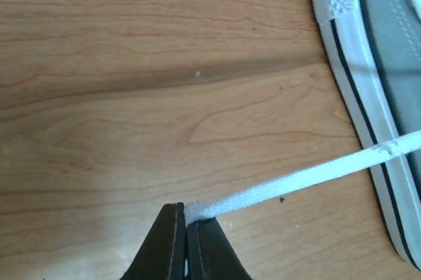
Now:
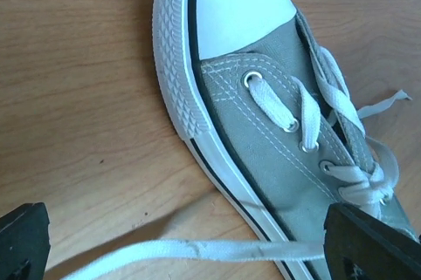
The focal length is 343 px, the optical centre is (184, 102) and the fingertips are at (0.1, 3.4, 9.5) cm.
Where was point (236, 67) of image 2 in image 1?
out of view
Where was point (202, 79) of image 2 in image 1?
out of view
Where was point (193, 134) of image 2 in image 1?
[336, 14]
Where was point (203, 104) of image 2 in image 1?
out of view
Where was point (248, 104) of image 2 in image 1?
out of view
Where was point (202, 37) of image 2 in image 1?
out of view
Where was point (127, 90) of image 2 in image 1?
out of view
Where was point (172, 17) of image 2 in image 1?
out of view
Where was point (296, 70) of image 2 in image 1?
out of view
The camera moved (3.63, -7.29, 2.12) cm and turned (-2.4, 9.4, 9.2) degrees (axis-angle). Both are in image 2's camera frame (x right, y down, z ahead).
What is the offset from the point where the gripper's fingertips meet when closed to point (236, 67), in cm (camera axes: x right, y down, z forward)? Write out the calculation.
In image 1: out of view, so can't triangulate
Depth by eye ≈ 15.5 cm
Right of the camera = (x - centre x) · depth / focal length = (236 - 184) · 15.5 / 343 = 2.3 cm
Down from the camera = (y - centre y) · depth / focal length = (67 - 102) · 15.5 / 343 = -1.6 cm
Offset = (right, down, depth) - fingertips = (2.3, -1.6, 15.5) - (0.1, 3.4, 9.5) = (2.2, -5.0, 6.0) cm
Would the fingertips close on that exact spot? no
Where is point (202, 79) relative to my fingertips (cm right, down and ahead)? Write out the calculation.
In image 1: out of view, so can't triangulate
Depth by eye ≈ 15.4 cm
Right of the camera = (x - centre x) · depth / focal length = (202 - 184) · 15.4 / 343 = 0.8 cm
Down from the camera = (y - centre y) · depth / focal length = (79 - 102) · 15.4 / 343 = -1.0 cm
Offset = (right, down, depth) - fingertips = (0.8, -1.0, 15.4) - (0.1, 3.4, 9.5) = (0.7, -4.4, 5.9) cm
Would the fingertips close on that exact spot? no
